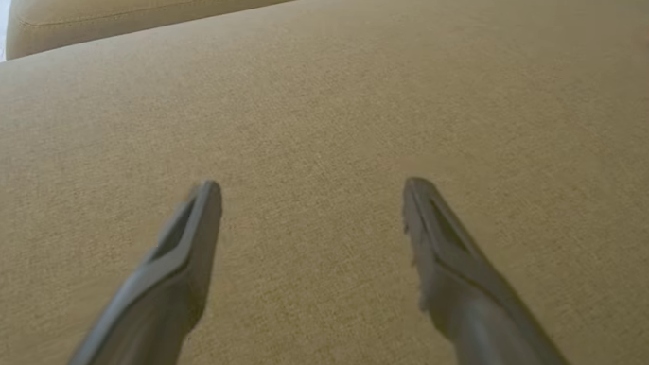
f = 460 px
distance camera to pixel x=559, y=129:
28.6 cm
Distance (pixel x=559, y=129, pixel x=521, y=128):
2.4 cm
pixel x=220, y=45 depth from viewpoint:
37.4 cm
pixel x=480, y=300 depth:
7.3 cm
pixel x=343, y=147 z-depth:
26.7 cm
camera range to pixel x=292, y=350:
18.7 cm
